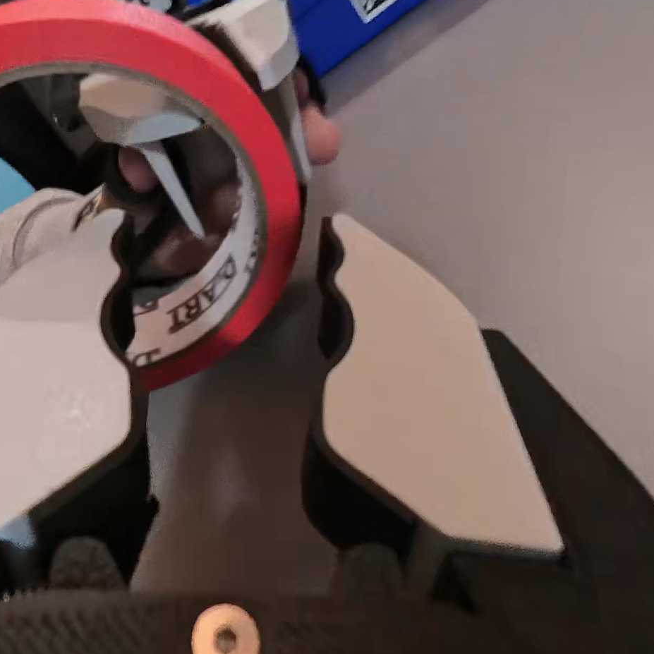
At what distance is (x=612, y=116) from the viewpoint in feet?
0.785

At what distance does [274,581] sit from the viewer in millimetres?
188

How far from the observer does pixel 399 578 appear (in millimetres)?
65

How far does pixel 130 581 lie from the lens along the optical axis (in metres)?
0.218

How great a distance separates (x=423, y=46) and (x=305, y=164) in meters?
0.257

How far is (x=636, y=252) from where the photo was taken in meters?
0.195

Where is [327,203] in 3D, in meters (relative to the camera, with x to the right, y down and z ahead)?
(-0.003, -0.072, 0.318)

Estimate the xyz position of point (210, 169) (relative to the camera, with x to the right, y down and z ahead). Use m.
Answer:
(-0.037, -0.049, 0.167)

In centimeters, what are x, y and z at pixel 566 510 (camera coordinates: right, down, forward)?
(2.6, 2.0, 7.6)

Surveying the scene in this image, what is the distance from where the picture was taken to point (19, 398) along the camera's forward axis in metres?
0.075

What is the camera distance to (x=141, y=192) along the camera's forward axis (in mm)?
176

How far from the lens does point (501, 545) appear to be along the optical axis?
7.1cm

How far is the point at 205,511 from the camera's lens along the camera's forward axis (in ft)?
0.726
